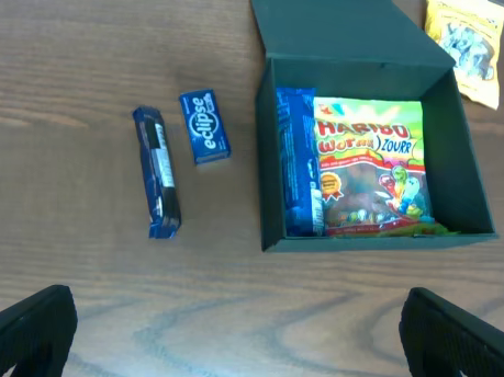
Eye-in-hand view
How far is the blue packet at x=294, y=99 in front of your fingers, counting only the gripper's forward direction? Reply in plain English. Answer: Around 30.9 cm forward.
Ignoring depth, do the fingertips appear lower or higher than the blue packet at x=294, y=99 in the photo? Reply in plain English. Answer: In the photo, the fingertips appear lower than the blue packet at x=294, y=99.
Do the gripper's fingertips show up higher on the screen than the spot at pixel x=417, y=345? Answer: Yes.
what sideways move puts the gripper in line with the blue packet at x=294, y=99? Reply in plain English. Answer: I'd say 6.3 cm to the right.
